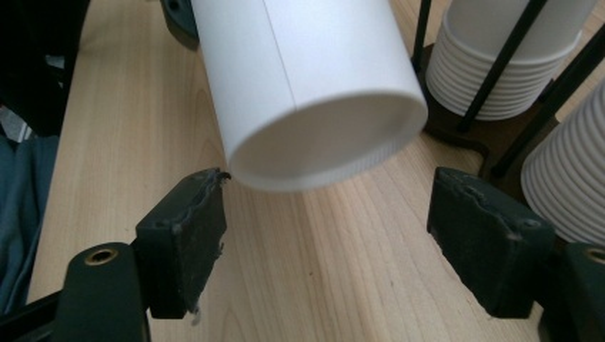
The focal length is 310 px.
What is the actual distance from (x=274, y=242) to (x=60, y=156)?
0.646 ft

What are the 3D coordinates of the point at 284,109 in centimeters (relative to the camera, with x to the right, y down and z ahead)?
(-0.5, -1.7, 8.4)

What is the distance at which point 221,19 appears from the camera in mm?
96

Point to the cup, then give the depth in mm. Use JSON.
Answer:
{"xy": [314, 86], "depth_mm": 83}

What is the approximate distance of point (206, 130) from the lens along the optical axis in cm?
25.0

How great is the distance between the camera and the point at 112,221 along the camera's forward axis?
0.216 m

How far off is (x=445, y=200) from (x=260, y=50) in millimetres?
68

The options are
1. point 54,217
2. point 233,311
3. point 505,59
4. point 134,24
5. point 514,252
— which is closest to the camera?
point 514,252

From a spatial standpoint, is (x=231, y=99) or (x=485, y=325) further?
(x=485, y=325)

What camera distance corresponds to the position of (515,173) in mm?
190

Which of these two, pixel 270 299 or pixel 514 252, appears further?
pixel 270 299

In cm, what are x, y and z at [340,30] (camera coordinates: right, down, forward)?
(1.1, -3.9, 8.5)

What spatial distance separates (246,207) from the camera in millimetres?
211

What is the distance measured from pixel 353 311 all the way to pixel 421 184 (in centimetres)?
9.3

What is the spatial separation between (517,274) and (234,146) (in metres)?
0.078

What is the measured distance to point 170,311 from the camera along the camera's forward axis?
0.069 m

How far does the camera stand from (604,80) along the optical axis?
0.140 metres

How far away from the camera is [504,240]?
6.7cm
